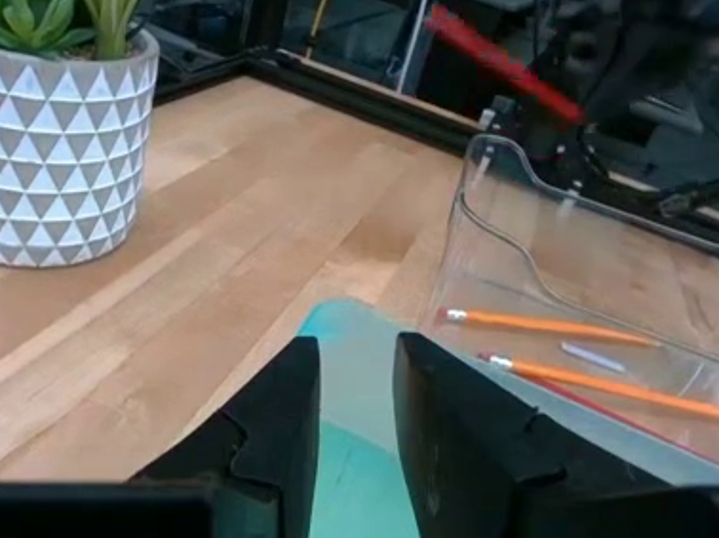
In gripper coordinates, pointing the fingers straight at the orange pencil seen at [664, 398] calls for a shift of 0.23 m to the right and 0.16 m down.
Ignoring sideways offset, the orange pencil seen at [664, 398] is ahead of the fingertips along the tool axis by 0.25 m.
